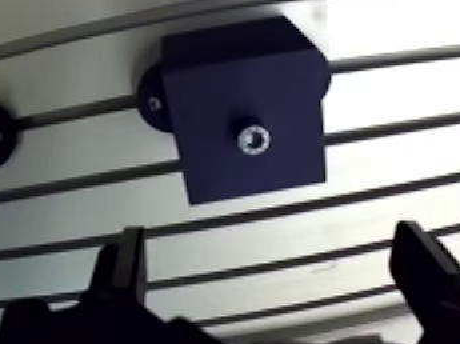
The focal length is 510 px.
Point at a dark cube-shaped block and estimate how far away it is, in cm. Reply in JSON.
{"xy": [244, 70], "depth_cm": 23.3}
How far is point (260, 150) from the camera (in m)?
0.244
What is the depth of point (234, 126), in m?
0.247
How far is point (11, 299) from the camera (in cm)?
40.1
